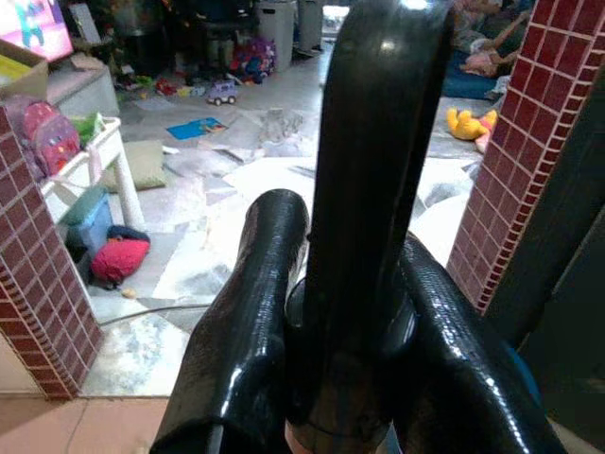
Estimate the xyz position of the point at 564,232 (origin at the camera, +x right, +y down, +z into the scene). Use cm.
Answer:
(45.3, 1.5, 65.7)

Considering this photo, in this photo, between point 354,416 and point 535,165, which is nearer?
point 354,416

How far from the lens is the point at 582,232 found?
65.5 centimetres

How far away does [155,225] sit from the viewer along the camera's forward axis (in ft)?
4.676

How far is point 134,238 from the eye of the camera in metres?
1.289

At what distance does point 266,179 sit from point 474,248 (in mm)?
1097

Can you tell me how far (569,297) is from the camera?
71.5 centimetres

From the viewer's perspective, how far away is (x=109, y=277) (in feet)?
3.766

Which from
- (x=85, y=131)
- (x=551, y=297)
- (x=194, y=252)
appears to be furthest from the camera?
(x=194, y=252)

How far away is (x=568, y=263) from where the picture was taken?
2.287 feet

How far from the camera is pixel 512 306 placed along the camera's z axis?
76.8 centimetres

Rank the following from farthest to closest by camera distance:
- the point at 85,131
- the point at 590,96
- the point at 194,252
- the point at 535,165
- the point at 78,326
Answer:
the point at 194,252 → the point at 85,131 → the point at 78,326 → the point at 535,165 → the point at 590,96

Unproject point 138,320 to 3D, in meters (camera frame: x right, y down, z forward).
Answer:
(-0.458, 0.269, 1.061)

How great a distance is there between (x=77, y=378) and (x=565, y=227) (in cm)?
105.5

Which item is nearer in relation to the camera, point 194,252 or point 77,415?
point 77,415

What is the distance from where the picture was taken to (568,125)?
21.66 inches

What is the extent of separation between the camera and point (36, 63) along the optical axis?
1.049m

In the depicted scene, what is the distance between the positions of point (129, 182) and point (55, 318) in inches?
22.78

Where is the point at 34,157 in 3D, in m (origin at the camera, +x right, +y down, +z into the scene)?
(-0.599, -0.147, 0.853)

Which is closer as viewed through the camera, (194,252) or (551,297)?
(551,297)

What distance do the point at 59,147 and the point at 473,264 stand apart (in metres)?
0.982

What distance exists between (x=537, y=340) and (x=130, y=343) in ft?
3.168

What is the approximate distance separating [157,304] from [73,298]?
0.267 metres
